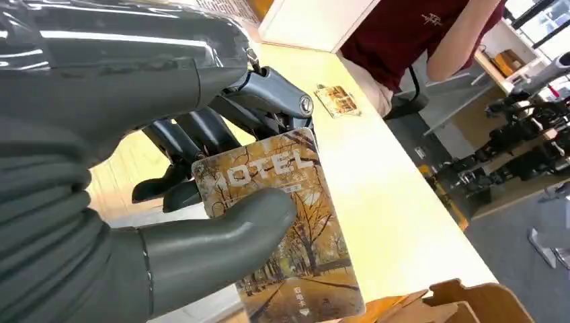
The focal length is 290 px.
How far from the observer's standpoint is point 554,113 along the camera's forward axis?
1.607 m

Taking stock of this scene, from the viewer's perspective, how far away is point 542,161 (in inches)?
65.70

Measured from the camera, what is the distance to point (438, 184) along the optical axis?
227.2 cm

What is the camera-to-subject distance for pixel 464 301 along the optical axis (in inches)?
6.85

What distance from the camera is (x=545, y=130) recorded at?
162.1 cm

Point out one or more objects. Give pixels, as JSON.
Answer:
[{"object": "hotel card", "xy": [310, 232]}]

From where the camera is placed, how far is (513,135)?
68.39 inches
